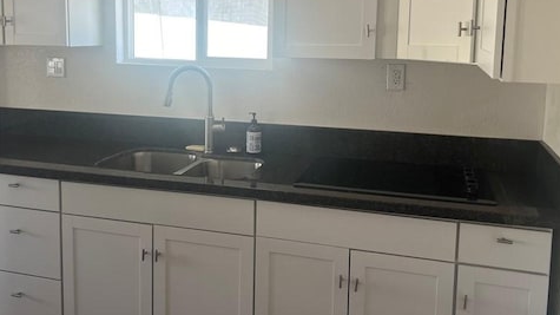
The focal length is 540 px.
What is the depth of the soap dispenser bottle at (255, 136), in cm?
252.1
